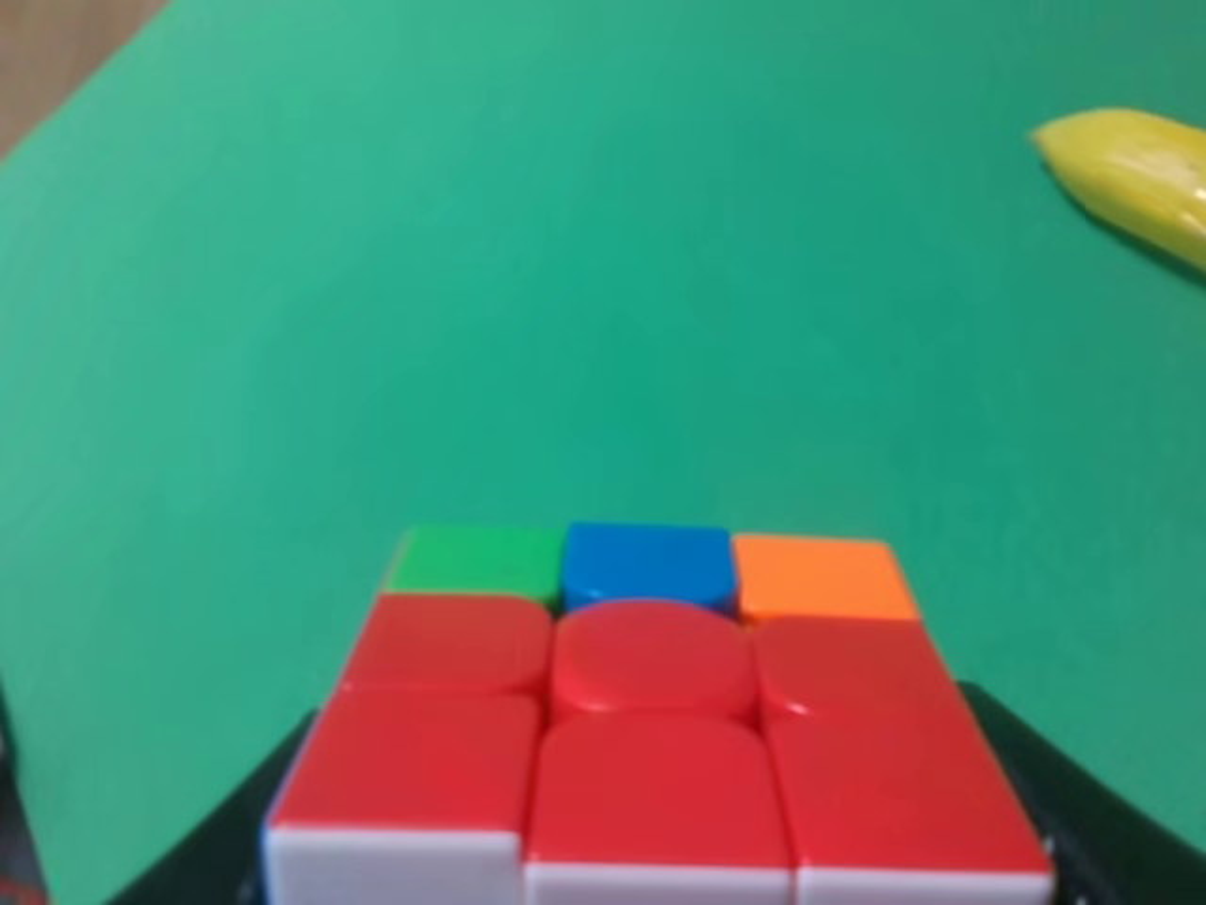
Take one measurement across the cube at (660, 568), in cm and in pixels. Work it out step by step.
Actual size ≈ 1.7 cm
Edge pixels: (564, 566), (735, 570)
Size in pixels = √((735 - 564)² + (570 - 566)²) = 171 px
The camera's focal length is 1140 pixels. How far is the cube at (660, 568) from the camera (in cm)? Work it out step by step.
Distance = focal length · actual size / size in pixels = 1140 · 1.7 / 171 = 11.3 cm
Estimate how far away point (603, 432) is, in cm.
41.7
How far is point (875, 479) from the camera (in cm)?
37.5
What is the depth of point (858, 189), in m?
0.40
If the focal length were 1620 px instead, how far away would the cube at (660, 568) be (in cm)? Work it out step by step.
Distance = focal length · actual size / size in pixels = 1620 · 1.7 / 171 = 16.1 cm
